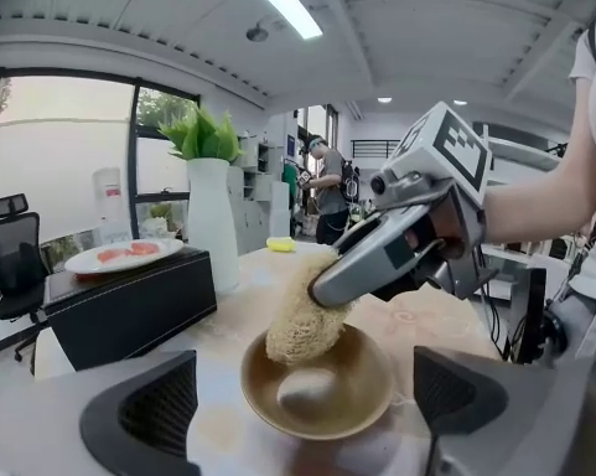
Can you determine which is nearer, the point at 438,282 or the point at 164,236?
the point at 438,282

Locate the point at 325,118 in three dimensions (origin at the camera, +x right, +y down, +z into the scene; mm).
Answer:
(959, -4515, 6454)

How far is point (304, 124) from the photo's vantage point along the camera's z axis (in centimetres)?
531.9

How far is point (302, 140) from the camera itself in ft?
17.401

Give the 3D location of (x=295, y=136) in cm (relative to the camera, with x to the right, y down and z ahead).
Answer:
(-8.2, -251.9, 443.2)

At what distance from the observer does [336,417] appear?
108 mm

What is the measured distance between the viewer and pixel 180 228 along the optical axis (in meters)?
2.511

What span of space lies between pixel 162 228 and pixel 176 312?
2.478 m

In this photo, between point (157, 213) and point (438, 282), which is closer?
point (438, 282)

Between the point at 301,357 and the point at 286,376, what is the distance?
5.2 centimetres

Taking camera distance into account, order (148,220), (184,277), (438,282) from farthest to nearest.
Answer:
(148,220), (184,277), (438,282)

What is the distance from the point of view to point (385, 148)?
299.36 inches

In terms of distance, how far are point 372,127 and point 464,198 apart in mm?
9574

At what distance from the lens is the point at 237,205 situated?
8.417 feet

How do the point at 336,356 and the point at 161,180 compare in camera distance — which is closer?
the point at 336,356

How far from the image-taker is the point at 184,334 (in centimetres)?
21.2

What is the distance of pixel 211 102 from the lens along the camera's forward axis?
2446 mm

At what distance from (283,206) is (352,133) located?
23.510 feet

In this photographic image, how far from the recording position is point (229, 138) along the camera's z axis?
288mm

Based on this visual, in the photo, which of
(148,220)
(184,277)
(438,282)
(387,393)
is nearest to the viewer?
(387,393)

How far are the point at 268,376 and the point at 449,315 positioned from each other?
31.9 cm

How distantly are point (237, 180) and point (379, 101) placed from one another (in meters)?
7.275

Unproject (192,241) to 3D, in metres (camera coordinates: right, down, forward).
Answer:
(-0.188, 0.002, 0.313)
